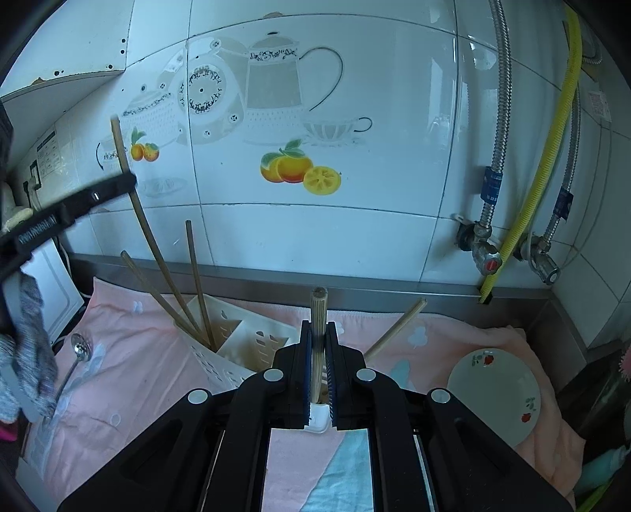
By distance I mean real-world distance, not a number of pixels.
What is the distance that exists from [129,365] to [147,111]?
0.419m

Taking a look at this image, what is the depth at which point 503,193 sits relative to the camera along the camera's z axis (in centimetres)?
24.5

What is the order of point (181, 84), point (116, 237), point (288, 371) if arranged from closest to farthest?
point (288, 371)
point (181, 84)
point (116, 237)

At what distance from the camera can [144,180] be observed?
0.296 m

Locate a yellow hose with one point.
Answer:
[548, 158]

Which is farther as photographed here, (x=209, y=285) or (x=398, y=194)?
(x=209, y=285)

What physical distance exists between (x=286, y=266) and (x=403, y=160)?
221 mm

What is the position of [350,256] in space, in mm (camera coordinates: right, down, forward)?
(51, -16, 339)

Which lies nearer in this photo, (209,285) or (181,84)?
(181,84)

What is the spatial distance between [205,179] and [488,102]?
0.383m

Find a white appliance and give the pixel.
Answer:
(59, 284)

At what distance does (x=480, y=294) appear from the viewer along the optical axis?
0.325 m

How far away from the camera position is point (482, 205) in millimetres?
262

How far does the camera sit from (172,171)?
0.938 feet

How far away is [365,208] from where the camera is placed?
0.965 ft

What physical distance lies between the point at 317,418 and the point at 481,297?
0.307 meters

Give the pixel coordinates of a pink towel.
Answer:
[118,394]

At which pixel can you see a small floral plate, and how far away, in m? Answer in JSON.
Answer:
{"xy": [497, 390], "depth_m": 0.272}

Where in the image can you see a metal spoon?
[80, 353]

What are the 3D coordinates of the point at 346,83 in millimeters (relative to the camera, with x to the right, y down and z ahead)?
(35, -201, 207)

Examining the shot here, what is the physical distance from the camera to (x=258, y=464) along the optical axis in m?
0.045

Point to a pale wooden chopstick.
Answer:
[318,315]

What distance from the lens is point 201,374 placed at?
1.083ft
